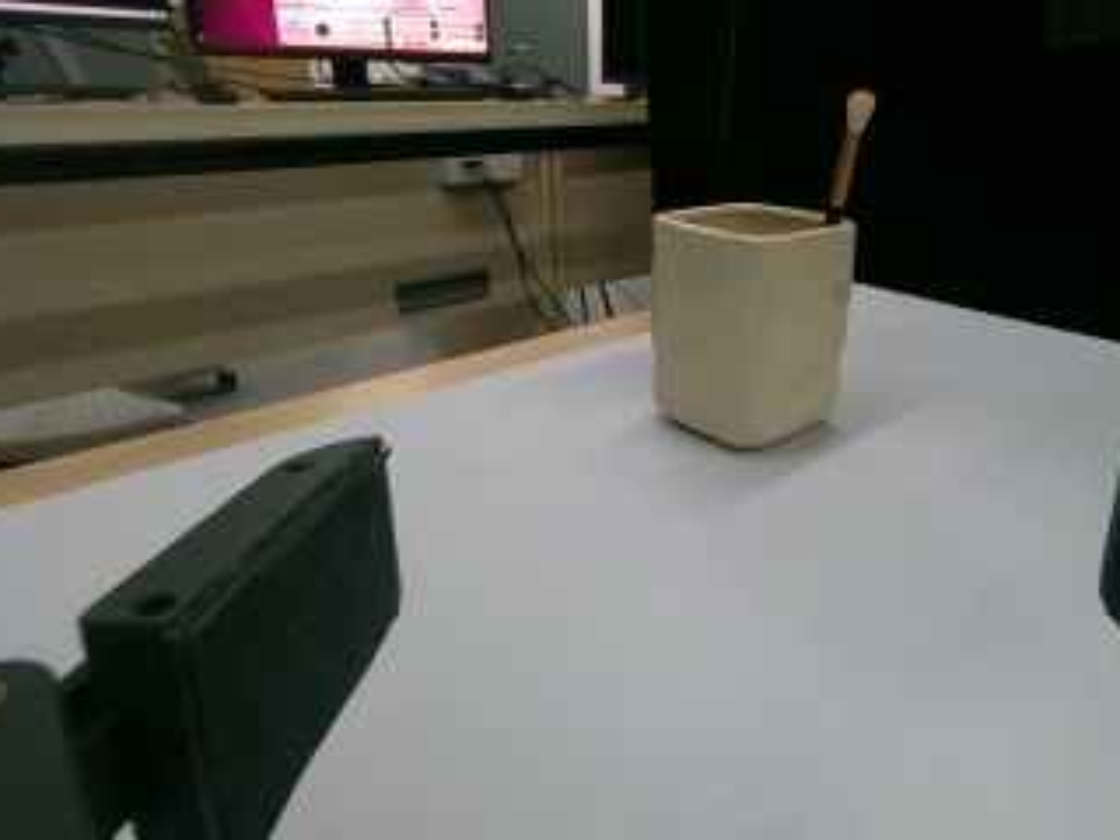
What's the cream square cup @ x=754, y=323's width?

96 millimetres.

